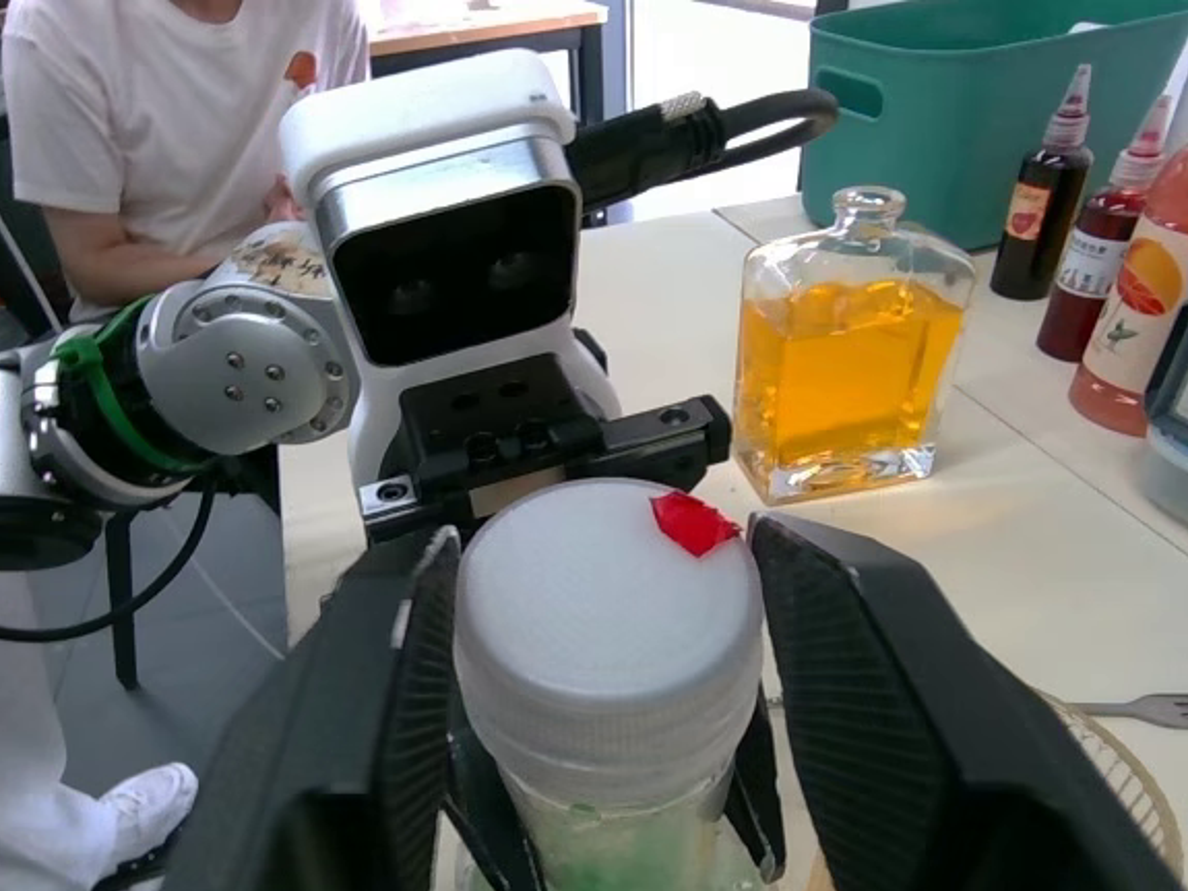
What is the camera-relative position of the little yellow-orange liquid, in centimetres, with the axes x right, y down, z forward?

[14.0, -5.9, 36.0]

